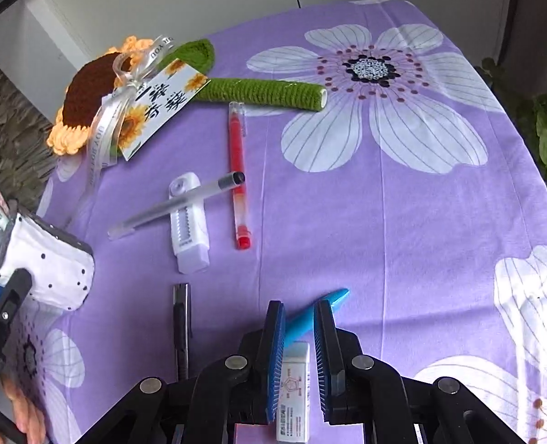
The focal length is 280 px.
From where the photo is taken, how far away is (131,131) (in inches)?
9.69

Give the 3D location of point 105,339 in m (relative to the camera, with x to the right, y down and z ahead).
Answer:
(-0.135, 0.090, 0.180)

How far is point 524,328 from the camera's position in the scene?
99 millimetres

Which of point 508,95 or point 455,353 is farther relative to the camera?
point 508,95

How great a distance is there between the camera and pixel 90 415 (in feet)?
0.508

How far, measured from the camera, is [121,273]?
0.202 m

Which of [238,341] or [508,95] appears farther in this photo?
[508,95]

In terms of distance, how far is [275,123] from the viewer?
222 millimetres

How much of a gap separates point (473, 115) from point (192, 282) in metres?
0.244

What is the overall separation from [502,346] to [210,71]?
37.2 centimetres

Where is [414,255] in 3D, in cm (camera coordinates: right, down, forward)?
(7.8, 1.8, 14.1)

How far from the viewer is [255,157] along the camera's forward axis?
21.0cm

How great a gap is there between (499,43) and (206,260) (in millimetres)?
871

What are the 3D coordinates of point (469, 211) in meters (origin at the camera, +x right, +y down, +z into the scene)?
(0.118, -0.008, 0.141)

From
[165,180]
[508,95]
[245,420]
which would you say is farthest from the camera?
[508,95]

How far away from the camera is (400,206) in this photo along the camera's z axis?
0.157 m

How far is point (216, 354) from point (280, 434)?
0.196 ft

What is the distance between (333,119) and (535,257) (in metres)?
0.175

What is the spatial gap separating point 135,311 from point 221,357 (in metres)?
0.081

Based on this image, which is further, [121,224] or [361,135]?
[121,224]

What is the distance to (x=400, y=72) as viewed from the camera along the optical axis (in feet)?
0.693

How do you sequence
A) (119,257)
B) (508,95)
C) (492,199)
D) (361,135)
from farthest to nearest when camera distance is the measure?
(508,95), (119,257), (361,135), (492,199)

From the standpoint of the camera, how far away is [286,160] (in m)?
0.200
